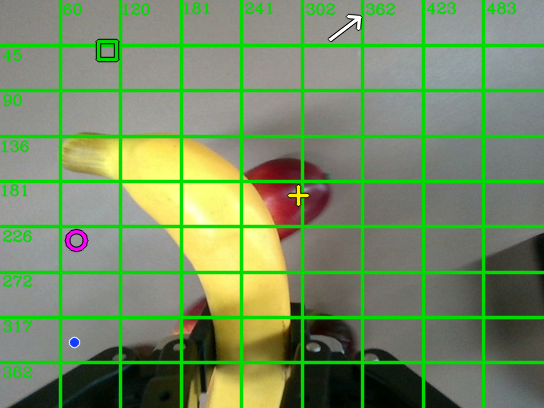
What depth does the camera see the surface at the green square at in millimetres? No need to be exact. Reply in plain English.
Maybe 289 mm.
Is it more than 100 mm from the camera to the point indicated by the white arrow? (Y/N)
Y.
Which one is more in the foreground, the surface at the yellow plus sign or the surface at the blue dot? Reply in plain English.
Looks like the surface at the yellow plus sign.
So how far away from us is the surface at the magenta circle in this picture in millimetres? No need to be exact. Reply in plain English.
The surface at the magenta circle sits about 315 mm away.
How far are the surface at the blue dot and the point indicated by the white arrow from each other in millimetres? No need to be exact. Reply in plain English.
Around 413 mm.
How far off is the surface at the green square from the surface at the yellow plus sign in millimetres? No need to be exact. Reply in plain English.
Estimated: 213 mm.
